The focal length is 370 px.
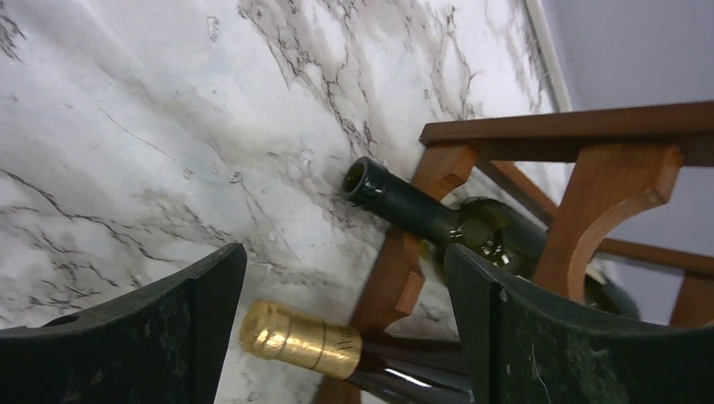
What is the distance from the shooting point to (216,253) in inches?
5.07

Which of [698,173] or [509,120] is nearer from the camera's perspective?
[509,120]

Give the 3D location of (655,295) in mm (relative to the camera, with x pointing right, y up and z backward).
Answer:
(394, -122, -480)

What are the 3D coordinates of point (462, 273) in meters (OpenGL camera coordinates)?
(0.036, -0.024, -0.126)

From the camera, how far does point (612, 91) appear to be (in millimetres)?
349

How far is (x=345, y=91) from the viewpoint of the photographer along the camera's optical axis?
0.235 m

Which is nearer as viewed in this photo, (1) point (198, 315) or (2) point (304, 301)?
(1) point (198, 315)

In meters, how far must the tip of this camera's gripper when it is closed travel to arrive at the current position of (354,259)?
0.108

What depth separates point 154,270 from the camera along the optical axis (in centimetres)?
18.9

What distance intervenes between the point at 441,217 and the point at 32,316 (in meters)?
0.216

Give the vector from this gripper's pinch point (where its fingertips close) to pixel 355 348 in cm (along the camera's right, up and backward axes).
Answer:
(0.3, -6.2, -5.6)

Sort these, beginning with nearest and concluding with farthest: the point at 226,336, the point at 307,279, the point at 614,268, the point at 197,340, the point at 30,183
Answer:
the point at 197,340 < the point at 226,336 < the point at 30,183 < the point at 307,279 < the point at 614,268

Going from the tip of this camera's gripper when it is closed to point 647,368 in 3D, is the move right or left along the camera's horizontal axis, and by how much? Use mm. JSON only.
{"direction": "right", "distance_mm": 45}

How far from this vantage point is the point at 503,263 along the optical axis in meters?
0.241

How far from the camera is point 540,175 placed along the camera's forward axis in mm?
367

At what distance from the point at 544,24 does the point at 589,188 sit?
0.804 ft

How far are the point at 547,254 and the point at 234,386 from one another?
19.2 centimetres

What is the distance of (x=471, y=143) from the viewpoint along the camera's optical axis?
0.238 meters

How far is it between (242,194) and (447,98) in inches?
6.84

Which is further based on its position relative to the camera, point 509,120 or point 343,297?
point 343,297

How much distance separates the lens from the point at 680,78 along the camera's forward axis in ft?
0.989

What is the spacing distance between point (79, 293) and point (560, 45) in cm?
42.5

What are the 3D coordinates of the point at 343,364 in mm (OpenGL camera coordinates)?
(-8, -87, -199)

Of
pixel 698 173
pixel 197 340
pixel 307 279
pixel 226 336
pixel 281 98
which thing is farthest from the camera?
pixel 698 173

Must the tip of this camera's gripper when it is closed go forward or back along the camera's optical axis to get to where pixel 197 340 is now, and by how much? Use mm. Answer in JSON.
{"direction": "back", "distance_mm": 45}

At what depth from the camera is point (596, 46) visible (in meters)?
0.334

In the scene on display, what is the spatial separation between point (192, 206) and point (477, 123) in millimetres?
178
